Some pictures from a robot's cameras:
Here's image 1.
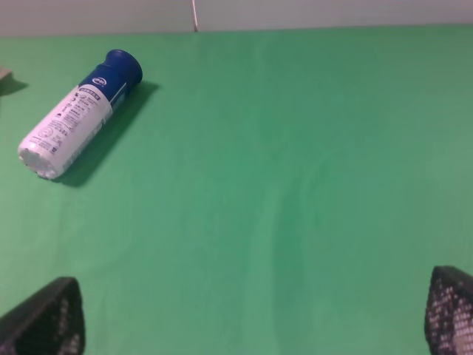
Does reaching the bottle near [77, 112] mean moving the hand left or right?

Left

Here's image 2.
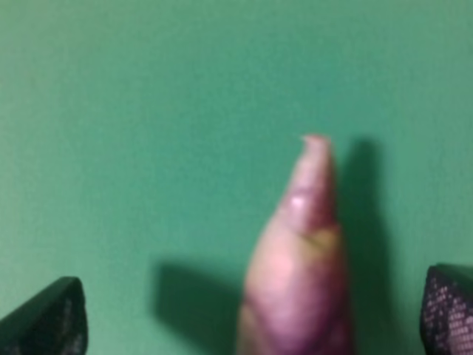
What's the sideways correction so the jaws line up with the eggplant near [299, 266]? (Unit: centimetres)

Right: 1.1 centimeters

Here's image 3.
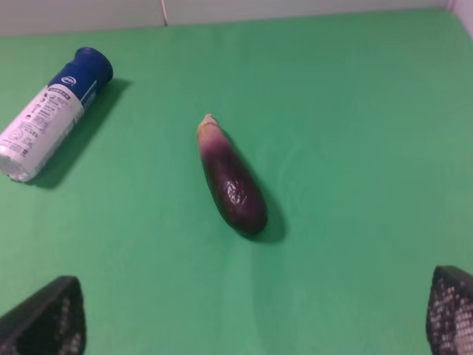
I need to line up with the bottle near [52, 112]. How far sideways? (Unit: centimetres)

Left: 19.0 centimeters

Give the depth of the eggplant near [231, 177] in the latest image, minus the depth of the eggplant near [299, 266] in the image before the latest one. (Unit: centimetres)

29.4 centimeters

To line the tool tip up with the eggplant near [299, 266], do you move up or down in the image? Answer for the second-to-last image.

Up

